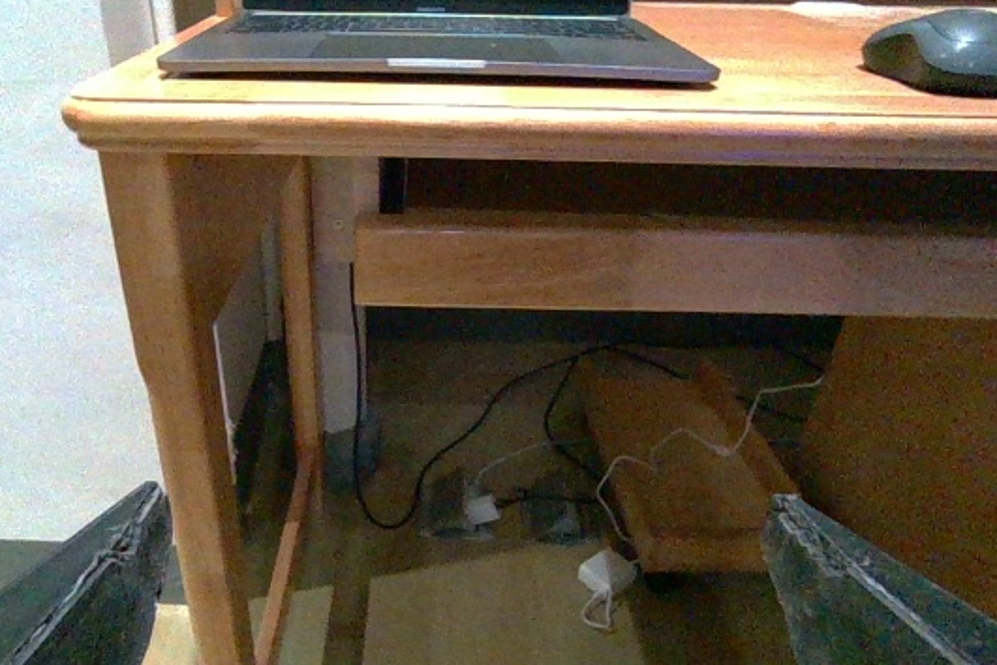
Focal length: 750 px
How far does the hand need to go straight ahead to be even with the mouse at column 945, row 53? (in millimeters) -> around 339 mm
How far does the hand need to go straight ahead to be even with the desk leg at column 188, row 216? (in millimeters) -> around 331 mm
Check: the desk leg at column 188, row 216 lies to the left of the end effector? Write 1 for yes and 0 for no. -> 1
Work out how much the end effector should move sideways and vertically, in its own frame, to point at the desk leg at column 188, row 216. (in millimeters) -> left by 128 mm and down by 73 mm
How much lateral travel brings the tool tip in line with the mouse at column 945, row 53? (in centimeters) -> right by 27.8 cm
